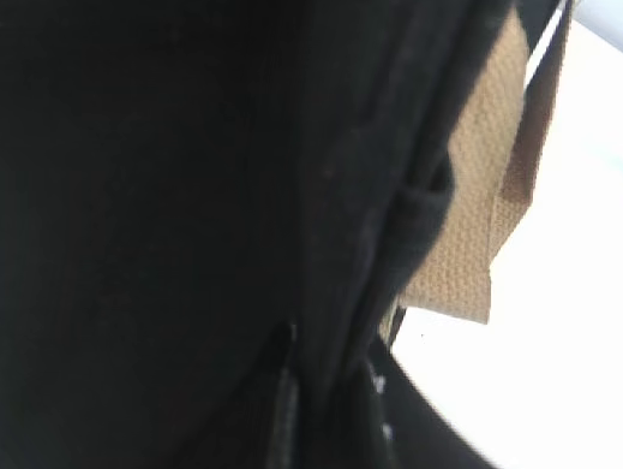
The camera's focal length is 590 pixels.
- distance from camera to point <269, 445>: 3.1 in
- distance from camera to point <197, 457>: 2.9 in
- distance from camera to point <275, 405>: 3.4 in
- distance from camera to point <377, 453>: 3.0 in
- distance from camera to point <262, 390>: 3.6 in
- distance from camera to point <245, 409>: 3.4 in
